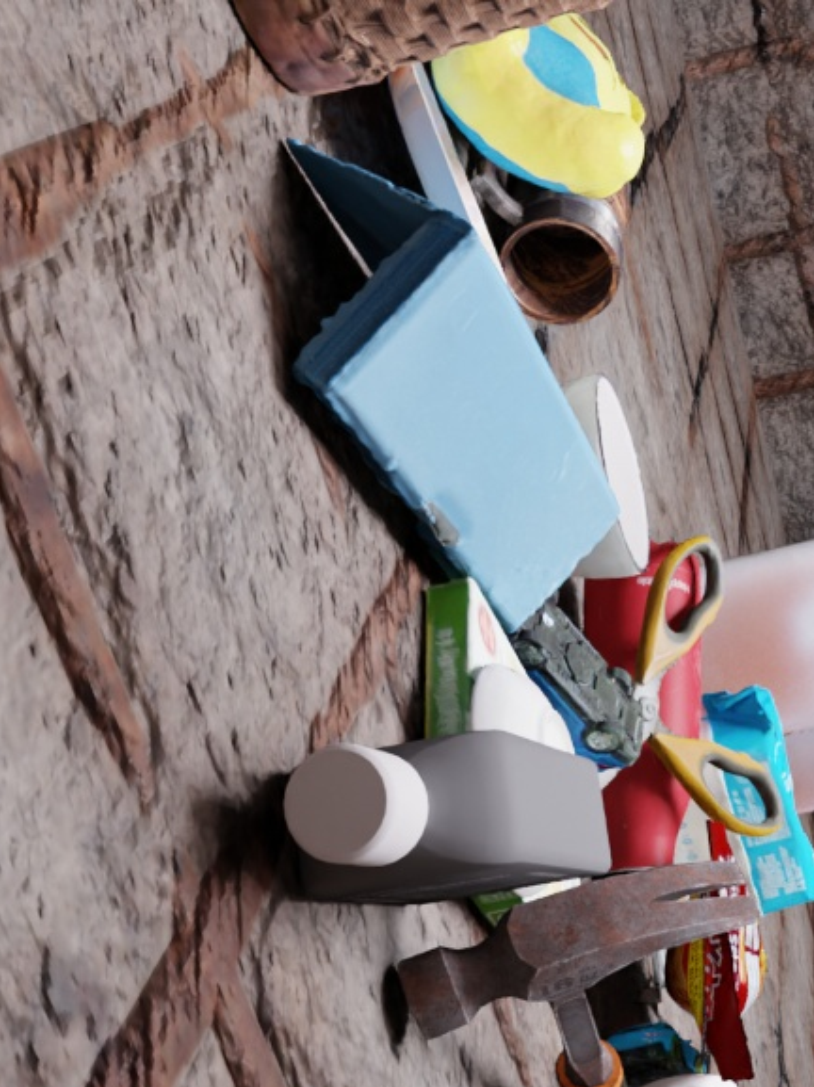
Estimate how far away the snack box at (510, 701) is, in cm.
80.8
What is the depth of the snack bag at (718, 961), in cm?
100.7
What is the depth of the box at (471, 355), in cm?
76.9
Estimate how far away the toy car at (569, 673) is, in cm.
89.8
